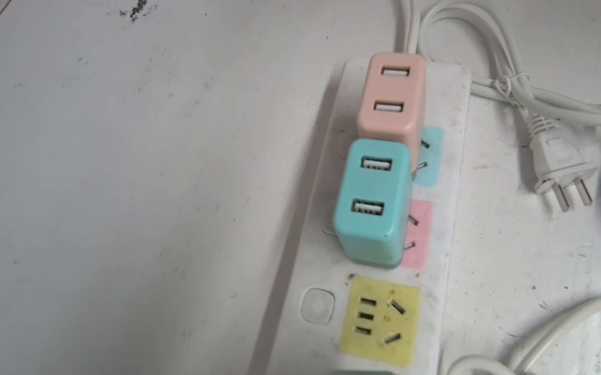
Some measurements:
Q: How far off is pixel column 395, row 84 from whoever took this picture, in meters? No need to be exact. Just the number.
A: 0.15
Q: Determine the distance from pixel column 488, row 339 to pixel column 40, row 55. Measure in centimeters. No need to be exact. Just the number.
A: 41
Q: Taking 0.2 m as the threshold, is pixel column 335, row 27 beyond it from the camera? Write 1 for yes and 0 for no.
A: 1
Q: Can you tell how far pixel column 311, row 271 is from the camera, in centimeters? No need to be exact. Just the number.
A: 17
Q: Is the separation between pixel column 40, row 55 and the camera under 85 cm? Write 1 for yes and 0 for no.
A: 1
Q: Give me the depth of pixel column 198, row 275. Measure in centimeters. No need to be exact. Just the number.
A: 23
